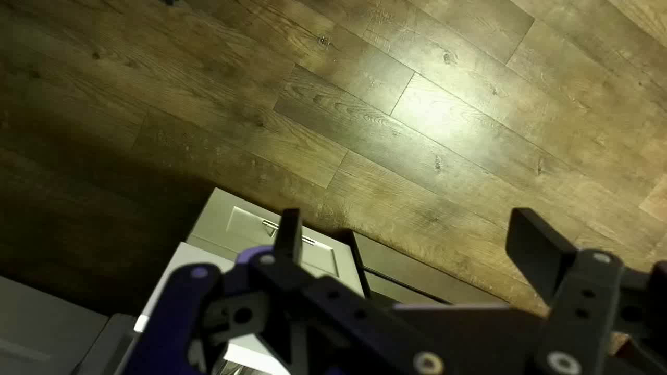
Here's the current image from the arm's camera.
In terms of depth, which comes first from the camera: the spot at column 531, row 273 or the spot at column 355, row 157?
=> the spot at column 531, row 273
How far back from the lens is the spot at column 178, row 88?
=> 111.5 cm
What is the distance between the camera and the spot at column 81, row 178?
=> 117.7 cm
